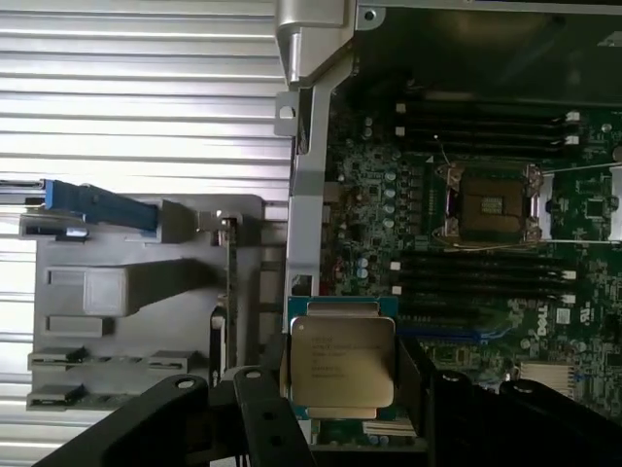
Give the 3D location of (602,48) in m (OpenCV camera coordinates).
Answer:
(0.186, -0.121, 0.242)

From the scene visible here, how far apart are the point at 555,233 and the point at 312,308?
11.65 inches

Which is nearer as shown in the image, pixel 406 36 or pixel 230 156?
pixel 406 36

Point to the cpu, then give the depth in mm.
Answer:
(342, 362), 137 mm

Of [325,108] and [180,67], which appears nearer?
[325,108]

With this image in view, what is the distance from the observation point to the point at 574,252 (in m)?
0.34

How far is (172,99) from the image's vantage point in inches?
14.57

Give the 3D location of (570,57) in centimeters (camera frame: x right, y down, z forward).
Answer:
(17.7, -12.2, 25.7)

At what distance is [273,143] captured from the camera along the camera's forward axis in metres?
0.37

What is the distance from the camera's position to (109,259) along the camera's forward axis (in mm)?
361

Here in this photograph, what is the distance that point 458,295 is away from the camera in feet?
1.12

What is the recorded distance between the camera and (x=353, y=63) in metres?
0.22

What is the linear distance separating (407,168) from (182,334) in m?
0.26

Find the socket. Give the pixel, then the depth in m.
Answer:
[489, 202], 0.341 m

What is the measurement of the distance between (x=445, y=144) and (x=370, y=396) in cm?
26.9

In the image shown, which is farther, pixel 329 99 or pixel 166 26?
pixel 166 26

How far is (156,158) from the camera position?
370 mm

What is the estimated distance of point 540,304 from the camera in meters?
0.34

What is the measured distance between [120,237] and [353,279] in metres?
0.22
